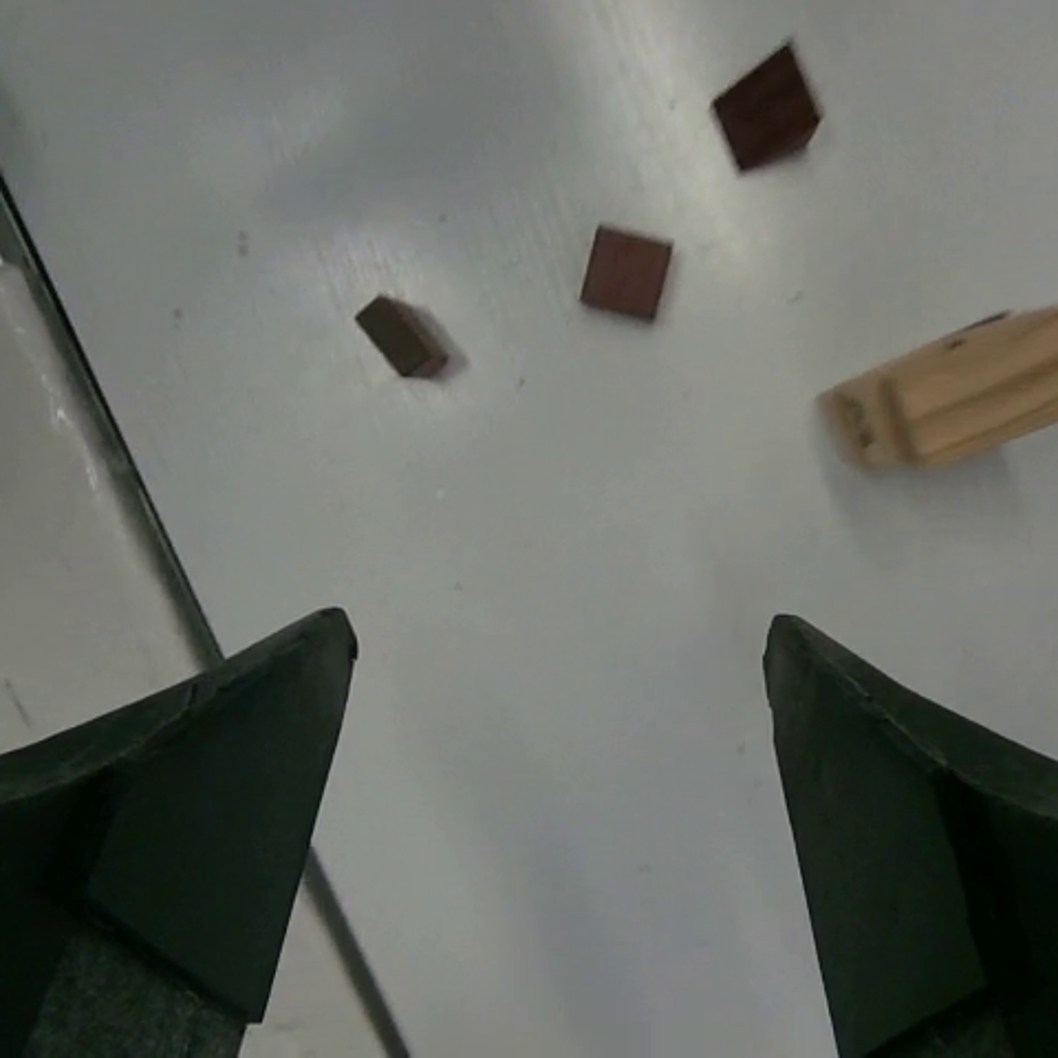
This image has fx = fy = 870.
> How much is the width of the dark brown cube at (768, 111)? In centimetres, please. Answer in a sentence.
The dark brown cube at (768, 111) measures 3.6 centimetres across.
> For a two-finger grasp, how wide is the dark reddish-brown cube at (624, 281)? In centimetres, please. Answer in a sentence.
The dark reddish-brown cube at (624, 281) measures 2.9 centimetres across.
